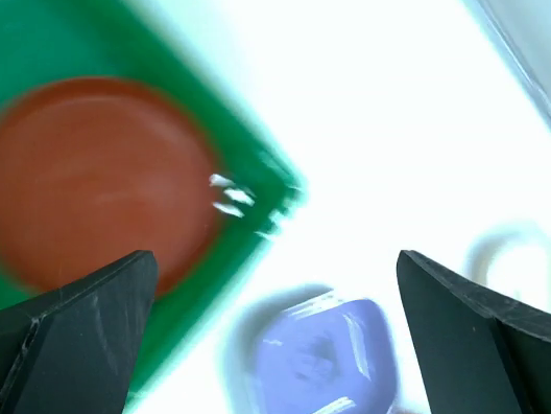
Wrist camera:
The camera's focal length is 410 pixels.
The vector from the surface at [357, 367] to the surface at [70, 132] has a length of 13 inches.
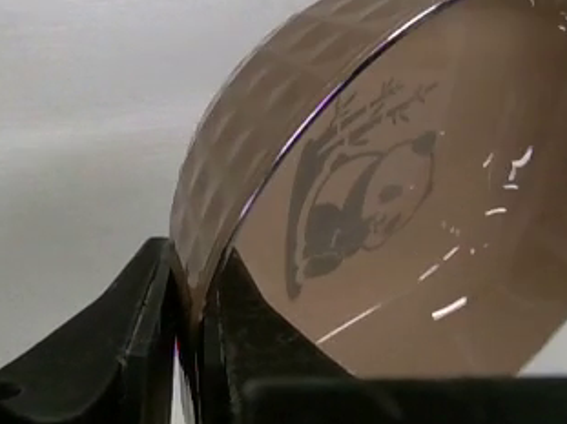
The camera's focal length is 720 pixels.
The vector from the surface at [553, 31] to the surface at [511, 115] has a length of 1 inch.
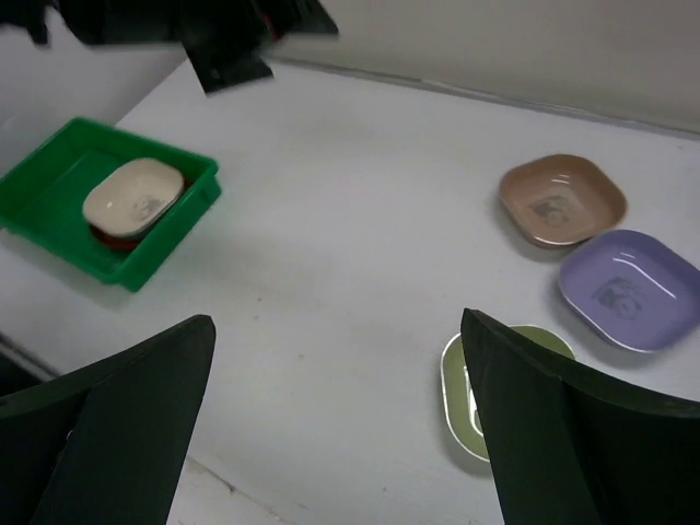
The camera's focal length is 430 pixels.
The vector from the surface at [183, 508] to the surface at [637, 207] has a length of 27 inches.
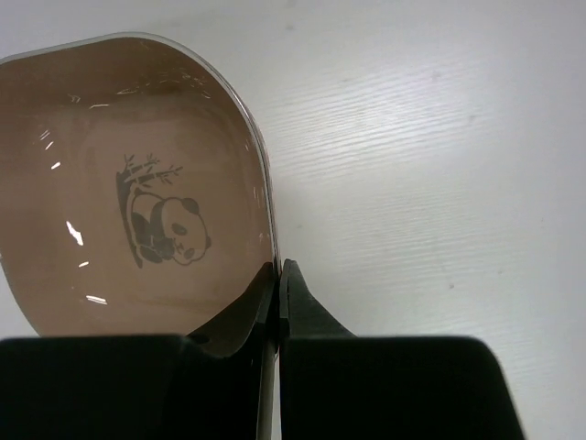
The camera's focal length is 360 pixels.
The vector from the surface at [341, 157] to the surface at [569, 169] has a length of 7 inches.
